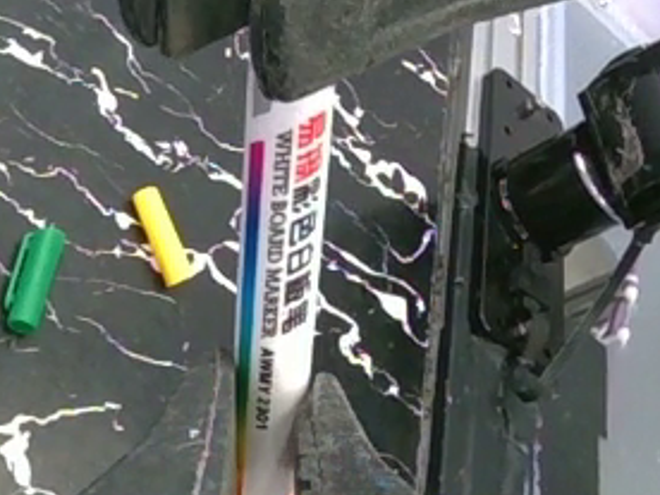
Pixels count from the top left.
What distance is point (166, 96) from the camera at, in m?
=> roughly 0.465 meters
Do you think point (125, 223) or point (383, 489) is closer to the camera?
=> point (383, 489)
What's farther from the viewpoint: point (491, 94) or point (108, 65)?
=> point (491, 94)
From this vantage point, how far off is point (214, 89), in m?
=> roughly 0.489 meters
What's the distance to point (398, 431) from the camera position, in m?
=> roughly 0.482 meters
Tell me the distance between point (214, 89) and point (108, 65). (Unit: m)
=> roughly 0.058 meters
